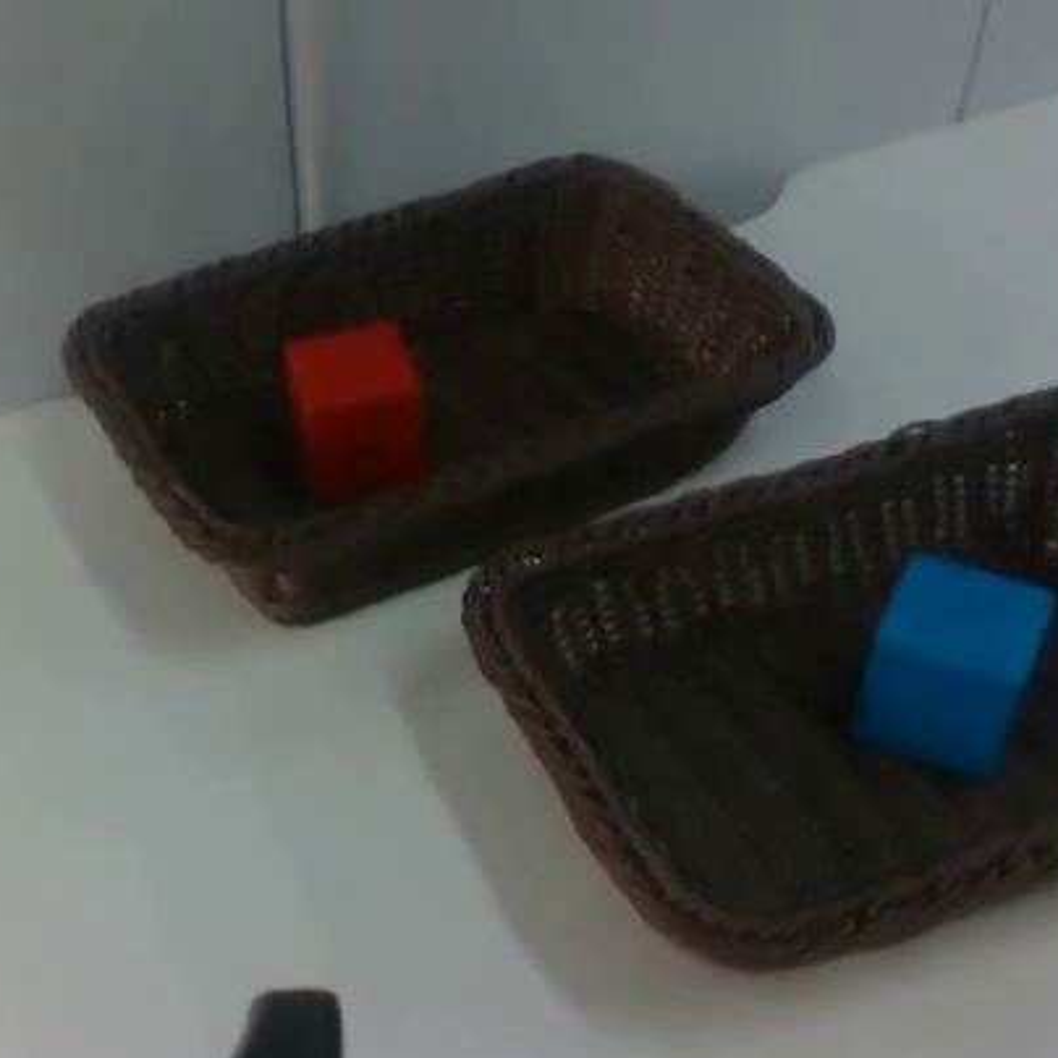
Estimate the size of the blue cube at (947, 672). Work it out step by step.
Physical size: about 6.7 cm
Edge pixels: (920, 756), (981, 573)
Size in the image = sqrt((981 - 920)^2 + (756 - 573)^2) = 193 px
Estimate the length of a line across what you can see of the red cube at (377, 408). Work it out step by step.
Physical size: about 5.1 cm
Edge pixels: (298, 424), (422, 400)
Size in the image = sqrt((422 - 298)^2 + (424 - 400)^2) = 126 px
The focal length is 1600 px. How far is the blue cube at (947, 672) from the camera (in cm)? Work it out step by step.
Depth = focal length * physical size / size in the image = 1600 * 6.7 / 193 = 55.5 cm
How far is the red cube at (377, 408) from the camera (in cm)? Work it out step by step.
Depth = focal length * physical size / size in the image = 1600 * 5.1 / 126 = 64.8 cm
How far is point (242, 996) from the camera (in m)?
0.537
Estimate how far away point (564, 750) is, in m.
0.521
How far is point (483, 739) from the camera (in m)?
0.610
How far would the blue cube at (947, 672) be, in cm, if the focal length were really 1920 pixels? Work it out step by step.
Depth = focal length * physical size / size in the image = 1920 * 6.7 / 193 = 66.7 cm
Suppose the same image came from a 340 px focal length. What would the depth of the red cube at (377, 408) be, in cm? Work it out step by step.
Depth = focal length * physical size / size in the image = 340 * 5.1 / 126 = 13.8 cm
